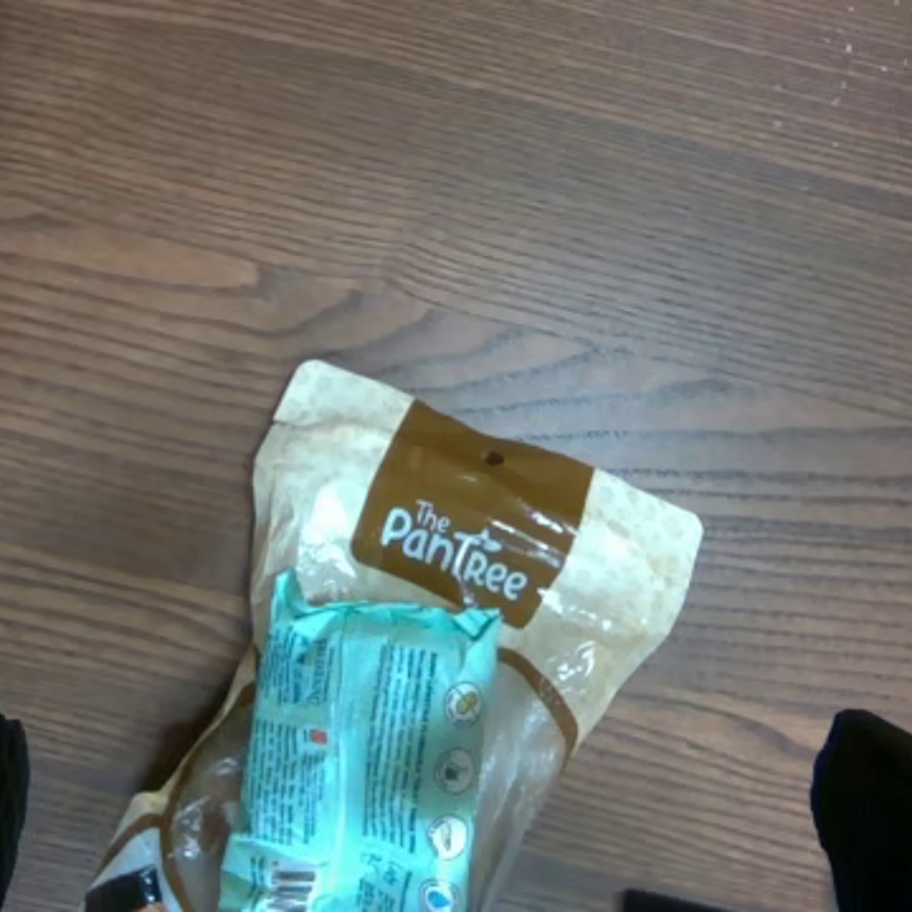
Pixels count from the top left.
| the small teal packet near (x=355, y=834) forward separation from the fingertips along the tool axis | 103 millimeters |
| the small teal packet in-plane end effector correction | left: 14 millimeters, down: 141 millimeters |
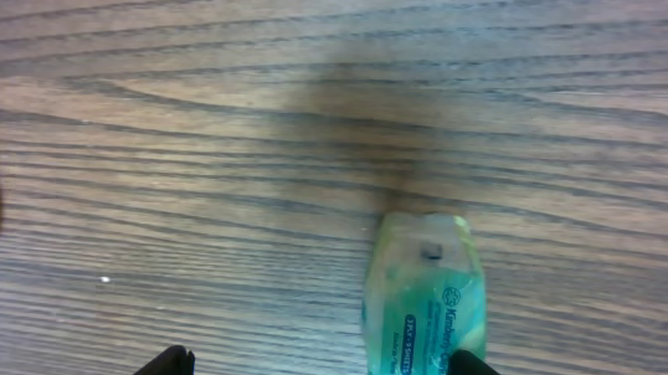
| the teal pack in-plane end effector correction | right: 22 millimeters, up: 14 millimeters |
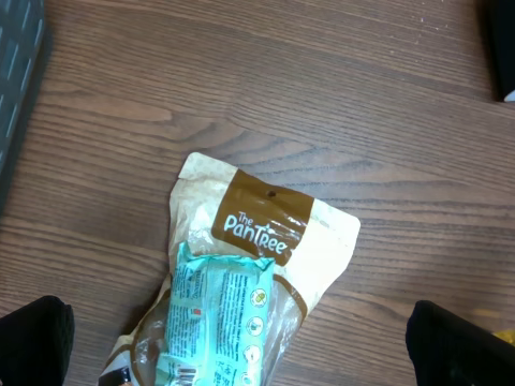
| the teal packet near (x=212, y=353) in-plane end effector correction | left: 15 millimeters, down: 140 millimeters |
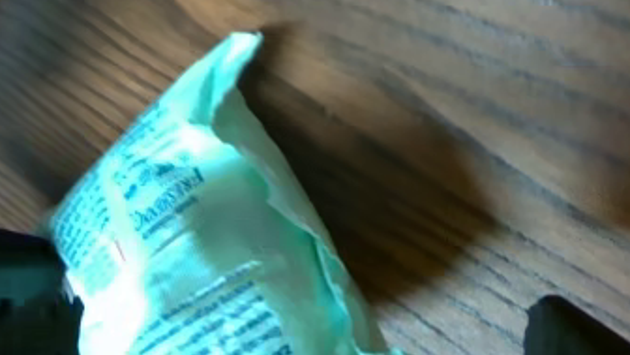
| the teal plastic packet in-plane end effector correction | left: 15 millimeters, down: 18 millimeters |
